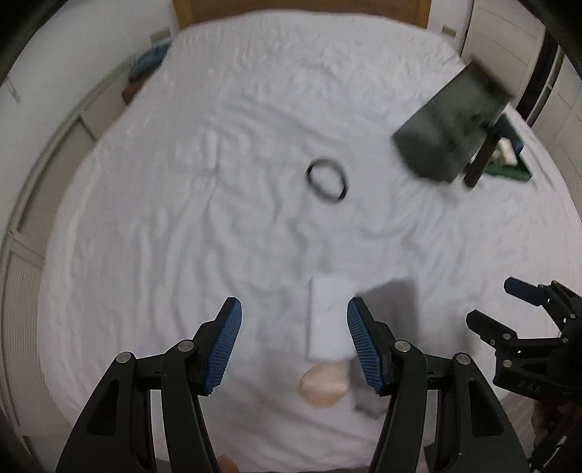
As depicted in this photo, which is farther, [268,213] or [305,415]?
[268,213]

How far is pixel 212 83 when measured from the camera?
0.489 metres

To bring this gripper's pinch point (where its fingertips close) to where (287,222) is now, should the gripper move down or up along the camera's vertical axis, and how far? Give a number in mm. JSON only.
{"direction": "up", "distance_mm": 63}

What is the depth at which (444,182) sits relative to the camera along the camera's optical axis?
299mm

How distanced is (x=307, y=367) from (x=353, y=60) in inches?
30.80

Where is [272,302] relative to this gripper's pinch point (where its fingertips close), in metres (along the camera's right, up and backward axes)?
(-0.021, -0.030, -0.113)

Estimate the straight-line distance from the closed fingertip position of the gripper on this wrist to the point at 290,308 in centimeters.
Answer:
11.5

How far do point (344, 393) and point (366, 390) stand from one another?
0.025m

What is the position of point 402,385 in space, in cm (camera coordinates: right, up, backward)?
(3.5, -4.4, -5.4)

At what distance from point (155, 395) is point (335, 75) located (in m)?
0.739

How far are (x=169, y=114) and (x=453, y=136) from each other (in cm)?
61.8

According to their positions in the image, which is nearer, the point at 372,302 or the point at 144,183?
the point at 372,302

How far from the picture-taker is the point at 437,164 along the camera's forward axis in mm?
287

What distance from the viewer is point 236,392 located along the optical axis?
204mm

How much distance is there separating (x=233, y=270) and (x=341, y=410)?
207mm

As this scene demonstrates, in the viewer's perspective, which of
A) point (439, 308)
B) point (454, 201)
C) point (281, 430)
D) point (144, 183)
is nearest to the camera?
point (281, 430)

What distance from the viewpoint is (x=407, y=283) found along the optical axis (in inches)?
9.53

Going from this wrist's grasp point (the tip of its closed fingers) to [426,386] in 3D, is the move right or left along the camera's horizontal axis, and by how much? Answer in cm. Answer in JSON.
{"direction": "right", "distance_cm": 4.3}

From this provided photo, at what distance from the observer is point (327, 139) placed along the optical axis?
1.122 feet

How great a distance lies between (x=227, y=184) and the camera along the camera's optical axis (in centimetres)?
31.5

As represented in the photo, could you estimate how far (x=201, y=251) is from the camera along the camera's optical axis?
27.3cm

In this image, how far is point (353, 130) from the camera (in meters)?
0.349

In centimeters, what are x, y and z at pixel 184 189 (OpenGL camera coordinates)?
(-17.2, 8.9, -32.1)

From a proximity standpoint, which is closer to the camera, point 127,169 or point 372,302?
point 372,302

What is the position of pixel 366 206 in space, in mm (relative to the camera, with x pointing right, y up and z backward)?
(101, 52, -288)

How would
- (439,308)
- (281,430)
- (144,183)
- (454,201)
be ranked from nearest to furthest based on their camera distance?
(281,430) → (439,308) → (454,201) → (144,183)

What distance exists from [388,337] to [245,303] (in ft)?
0.627
